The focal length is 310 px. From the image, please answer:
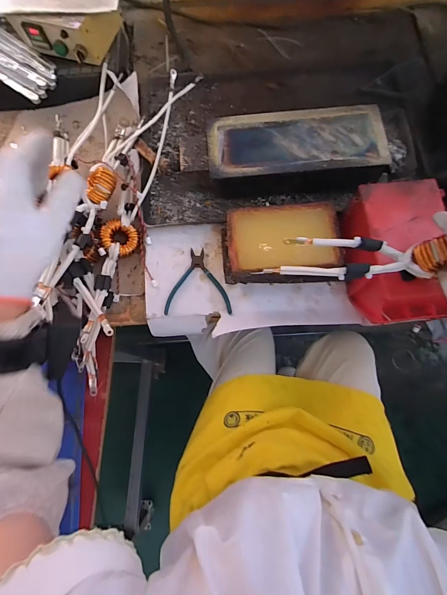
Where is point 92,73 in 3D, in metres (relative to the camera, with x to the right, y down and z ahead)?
(-0.307, -0.527, 0.726)

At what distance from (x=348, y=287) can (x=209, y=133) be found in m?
0.407

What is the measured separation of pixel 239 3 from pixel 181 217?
0.654m

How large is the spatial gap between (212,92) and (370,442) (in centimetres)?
82.3

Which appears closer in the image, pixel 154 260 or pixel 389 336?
pixel 154 260

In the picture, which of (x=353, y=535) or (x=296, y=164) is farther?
(x=296, y=164)

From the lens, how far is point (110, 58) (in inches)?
28.72

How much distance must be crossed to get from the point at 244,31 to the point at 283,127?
412 mm

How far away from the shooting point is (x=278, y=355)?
4.503 feet

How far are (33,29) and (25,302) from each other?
0.747 metres

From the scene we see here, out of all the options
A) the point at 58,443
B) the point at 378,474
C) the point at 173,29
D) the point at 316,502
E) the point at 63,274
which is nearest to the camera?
the point at 316,502

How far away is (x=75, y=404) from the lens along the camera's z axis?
626mm

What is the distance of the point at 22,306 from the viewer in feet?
0.977

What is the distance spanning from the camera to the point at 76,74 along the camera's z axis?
0.722 metres

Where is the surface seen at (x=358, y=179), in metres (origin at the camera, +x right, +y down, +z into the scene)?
(0.277, -0.242, 0.634)

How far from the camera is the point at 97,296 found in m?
0.570

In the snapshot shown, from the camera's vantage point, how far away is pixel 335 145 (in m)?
0.589

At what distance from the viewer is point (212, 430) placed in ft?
1.816

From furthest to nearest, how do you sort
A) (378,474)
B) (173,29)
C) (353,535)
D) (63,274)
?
(173,29)
(63,274)
(378,474)
(353,535)

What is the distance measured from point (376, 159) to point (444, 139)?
0.210m

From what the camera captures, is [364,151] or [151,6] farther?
[151,6]

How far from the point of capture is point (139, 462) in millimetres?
1037

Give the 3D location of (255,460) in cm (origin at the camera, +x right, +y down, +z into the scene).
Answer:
(4.9, 24.9, 47.1)
